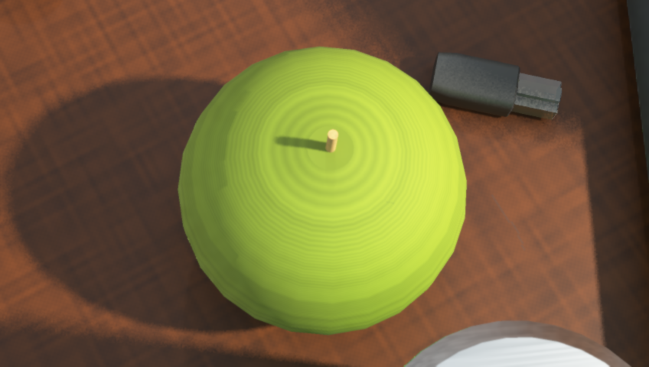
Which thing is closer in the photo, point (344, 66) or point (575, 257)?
point (344, 66)

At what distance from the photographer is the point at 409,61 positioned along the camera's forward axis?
1.137 feet

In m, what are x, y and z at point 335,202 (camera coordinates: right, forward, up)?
(0.003, 0.252, -0.005)

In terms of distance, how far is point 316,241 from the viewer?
9.96 inches

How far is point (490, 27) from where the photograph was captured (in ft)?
1.155

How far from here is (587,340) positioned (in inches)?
7.92

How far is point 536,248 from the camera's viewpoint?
330mm

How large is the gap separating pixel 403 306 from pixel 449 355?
3.21 inches

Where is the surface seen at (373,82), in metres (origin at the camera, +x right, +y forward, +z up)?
(0.013, 0.267, 0.027)

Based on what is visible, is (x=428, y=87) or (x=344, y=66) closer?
(x=344, y=66)

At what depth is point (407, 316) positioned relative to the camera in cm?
32.1

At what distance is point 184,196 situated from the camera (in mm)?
275

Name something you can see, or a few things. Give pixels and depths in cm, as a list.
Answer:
- plug (492, 87): 33.2 cm

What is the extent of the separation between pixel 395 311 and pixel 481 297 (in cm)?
5.5

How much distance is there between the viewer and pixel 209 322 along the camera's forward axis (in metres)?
0.317

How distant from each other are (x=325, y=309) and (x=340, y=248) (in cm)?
2.0

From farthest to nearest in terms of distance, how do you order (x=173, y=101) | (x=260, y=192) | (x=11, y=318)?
(x=173, y=101), (x=11, y=318), (x=260, y=192)

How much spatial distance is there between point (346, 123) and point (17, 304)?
0.130 metres
